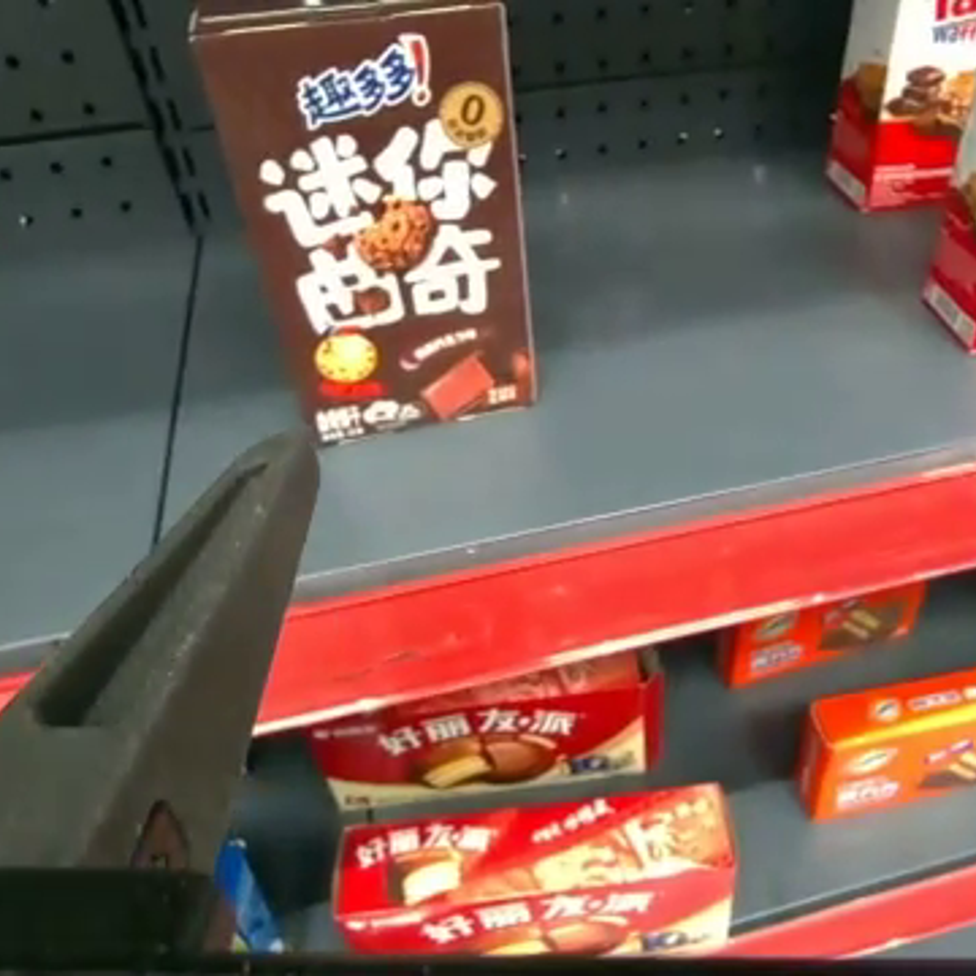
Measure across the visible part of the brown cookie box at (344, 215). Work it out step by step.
Physical size ~ 7.8 cm
Endpoints: (248, 224), (518, 200)
Apparent size = sqrt((518 - 248)**2 + (224 - 200)**2) = 271 px
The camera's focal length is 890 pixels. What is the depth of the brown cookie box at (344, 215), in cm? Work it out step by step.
Distance from the camera = focal length * physical size / apparent size = 890 * 7.8 / 271 = 25.6 cm
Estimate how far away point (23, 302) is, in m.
0.405
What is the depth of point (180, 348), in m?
0.368
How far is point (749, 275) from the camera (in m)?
0.369
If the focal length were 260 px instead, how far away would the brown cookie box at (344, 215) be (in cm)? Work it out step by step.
Distance from the camera = focal length * physical size / apparent size = 260 * 7.8 / 271 = 7.5 cm
